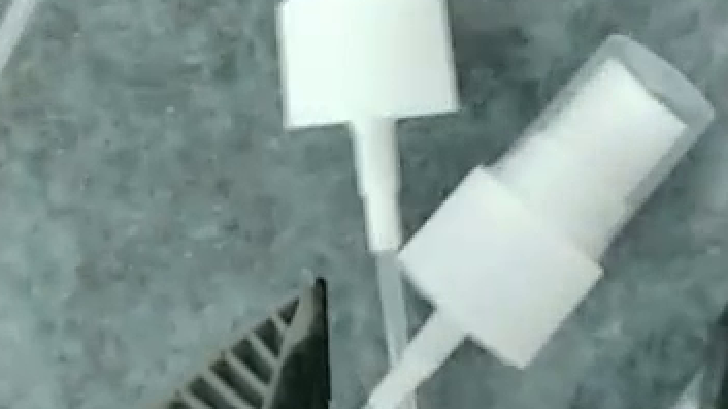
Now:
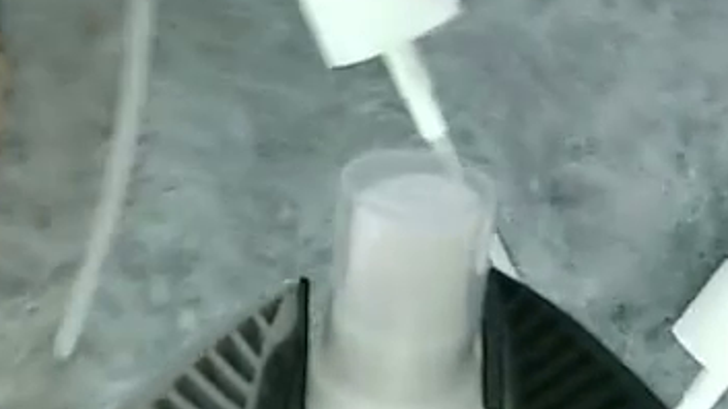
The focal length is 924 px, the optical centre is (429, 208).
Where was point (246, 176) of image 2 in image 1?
[67, 308]
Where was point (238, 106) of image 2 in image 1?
[60, 223]
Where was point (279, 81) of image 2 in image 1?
[107, 195]
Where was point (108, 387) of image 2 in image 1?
out of view
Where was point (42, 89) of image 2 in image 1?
out of view
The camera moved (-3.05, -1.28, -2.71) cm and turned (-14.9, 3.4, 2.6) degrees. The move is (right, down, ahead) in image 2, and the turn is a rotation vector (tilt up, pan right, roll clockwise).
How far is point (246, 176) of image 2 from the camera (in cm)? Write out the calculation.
Same point in image 1: (67, 308)
Lens distortion: small
Without the rotation = (67, 308) rotated by (14.9, -3.4, -2.6) degrees = (0, 84)
Disparity in x = 0 − 246 = -246 px
Pixels from centre = 0 − 429 = -429 px
Depth = (focal length × move right − pixels from centre × move ahead) / disparity = (924 × (-3.05) − (-429) × (-2.71)) / (-246) = (-2818.2 − 1162.59) / (-246) = -3980.79 / (-246) = 16.2 cm
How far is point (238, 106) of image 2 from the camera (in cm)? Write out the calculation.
Same point in image 1: (60, 223)
Lens distortion: small
Without the rotation = (60, 223) rotated by (14.9, -3.4, -2.6) degrees = (-22, -5)
Disparity in x = -22 − 238 = -260 px
Pixels from centre = -22 − 429 = -451 px
Depth = (focal length × move right − pixels from centre × move ahead) / disparity = (924 × (-3.05) − (-451) × (-2.71)) / (-260) = (-2818.2 − 1222.21) / (-260) = -4040.41 / (-260) = 15.5 cm
